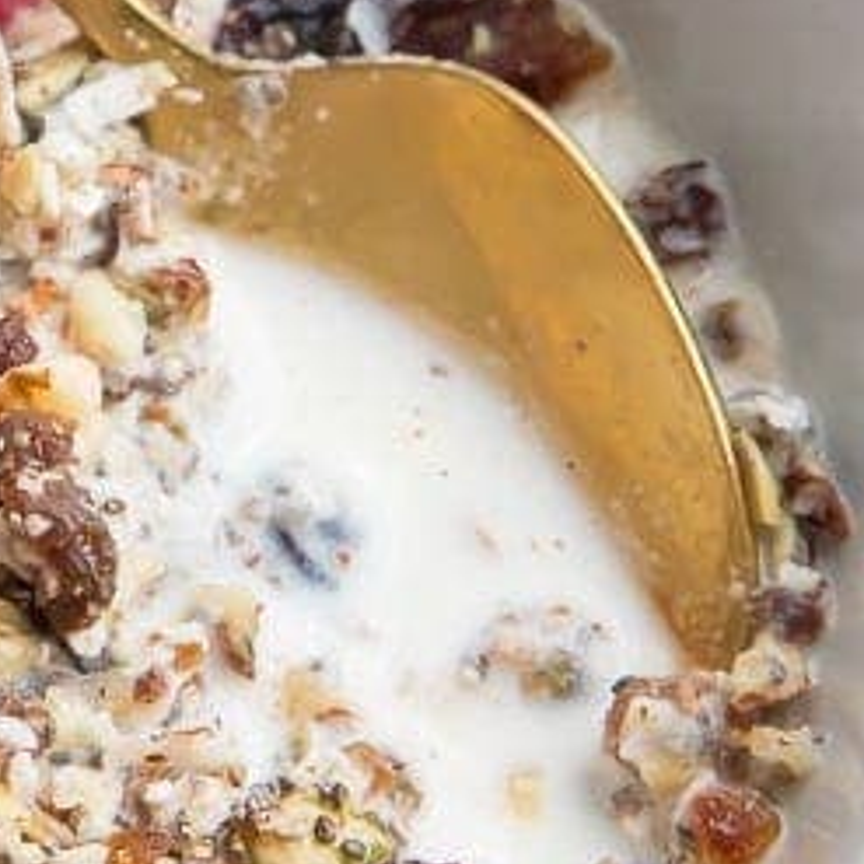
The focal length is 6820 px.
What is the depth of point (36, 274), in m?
0.455
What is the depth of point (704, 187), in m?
0.471
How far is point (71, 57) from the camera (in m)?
0.467
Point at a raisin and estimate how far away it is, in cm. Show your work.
Location: (508, 36)
Edges: (397, 8), (613, 61)
Span in pixels = √((613 - 397)² + (61 - 8)²) = 222 px
Real span ≈ 1.5 cm
Depth = focal length · real span / span in pixels = 6820 · 1.5 / 222 = 46.1 cm
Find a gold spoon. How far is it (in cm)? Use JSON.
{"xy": [225, 127], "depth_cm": 46.4}
